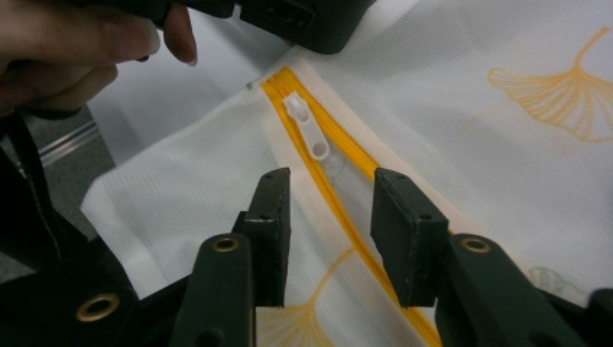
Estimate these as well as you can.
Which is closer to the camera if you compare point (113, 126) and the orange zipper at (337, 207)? the orange zipper at (337, 207)
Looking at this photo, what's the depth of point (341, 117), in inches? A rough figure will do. 6 inches
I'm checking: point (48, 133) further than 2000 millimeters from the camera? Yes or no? no
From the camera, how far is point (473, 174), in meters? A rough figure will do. 0.14 meters
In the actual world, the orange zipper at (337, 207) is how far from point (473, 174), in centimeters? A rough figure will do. 6 centimeters
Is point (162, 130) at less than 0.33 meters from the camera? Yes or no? yes
